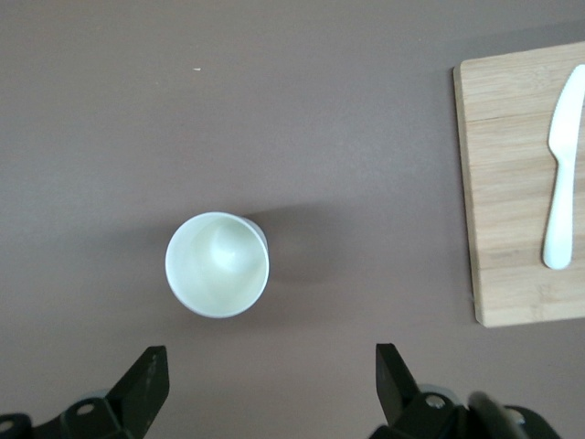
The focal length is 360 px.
What is the separation between the fingertips and the wooden cutting board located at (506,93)? A rough figure will do.
29 cm

For alignment with the white cup, how should the TCP move sideways and vertically in the tool frame? A rough figure will do.
Left 6 cm, up 0 cm

How far is the white cup in front of your fingers, counting only the direction they point? A rough figure will do.
17 cm

